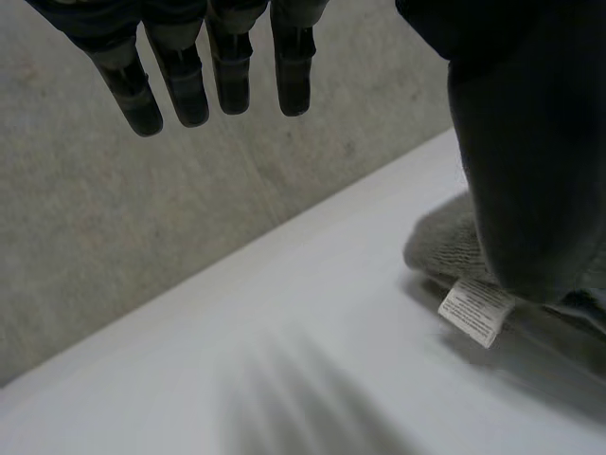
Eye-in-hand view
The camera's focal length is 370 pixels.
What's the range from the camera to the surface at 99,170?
About 0.614 metres from the camera.
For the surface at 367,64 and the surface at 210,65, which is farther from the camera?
The surface at 367,64.
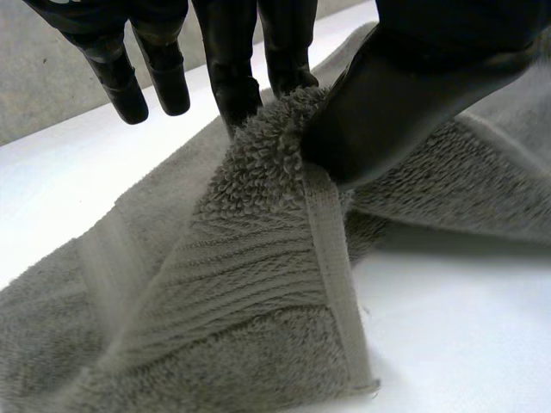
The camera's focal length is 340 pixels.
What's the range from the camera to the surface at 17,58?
About 0.553 metres from the camera.
